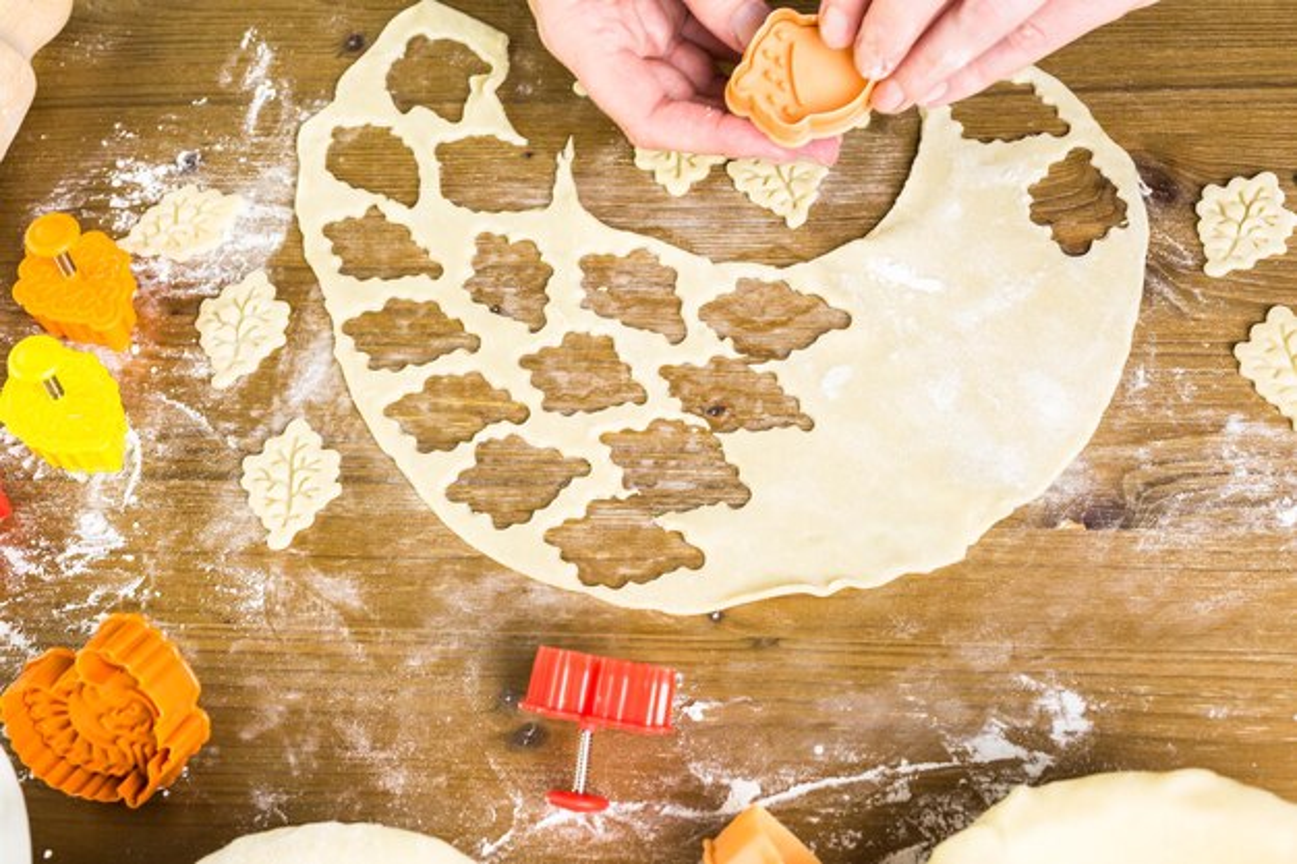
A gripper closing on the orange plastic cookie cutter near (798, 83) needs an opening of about five centimetres.
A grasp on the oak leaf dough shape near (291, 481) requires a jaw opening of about four centimetres.
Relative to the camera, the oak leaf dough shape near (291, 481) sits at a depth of seventy-six centimetres.
